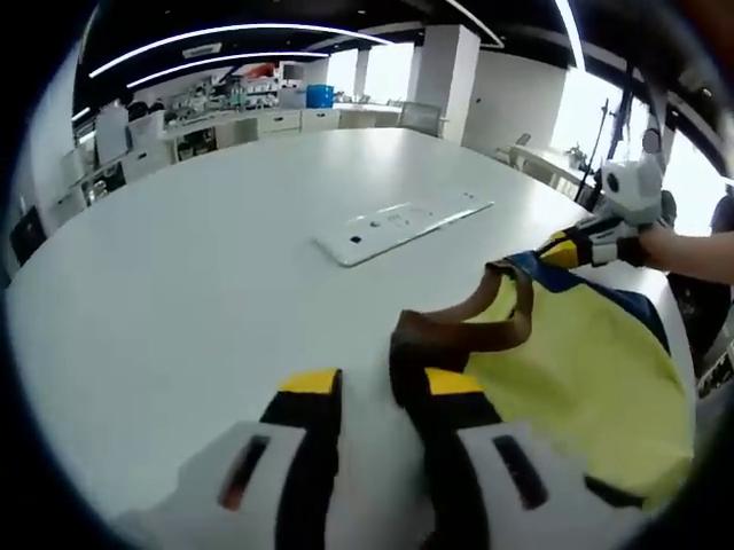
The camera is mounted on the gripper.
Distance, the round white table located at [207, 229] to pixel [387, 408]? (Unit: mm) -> 256 millimeters
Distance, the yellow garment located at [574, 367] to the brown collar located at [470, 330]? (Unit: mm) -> 106 millimeters
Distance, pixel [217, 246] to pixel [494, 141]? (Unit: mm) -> 5222 millimeters
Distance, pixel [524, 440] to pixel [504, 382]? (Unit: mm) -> 81 millimeters
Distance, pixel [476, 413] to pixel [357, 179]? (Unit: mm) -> 352 millimeters
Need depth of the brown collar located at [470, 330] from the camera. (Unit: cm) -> 13.7 centimeters
